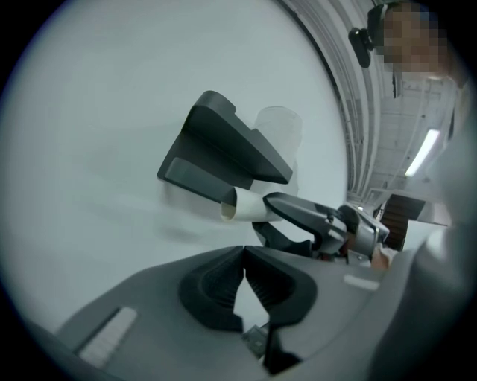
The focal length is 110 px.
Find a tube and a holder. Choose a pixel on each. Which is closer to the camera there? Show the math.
Tube: pixel (242, 206), depth ≈ 12.0 cm
Holder: pixel (224, 145), depth ≈ 15.2 cm
Depths: 12.0 < 15.2
Closer to the camera: tube
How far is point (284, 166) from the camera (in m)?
0.151
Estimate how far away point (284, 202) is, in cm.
12.6
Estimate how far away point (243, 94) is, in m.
0.192
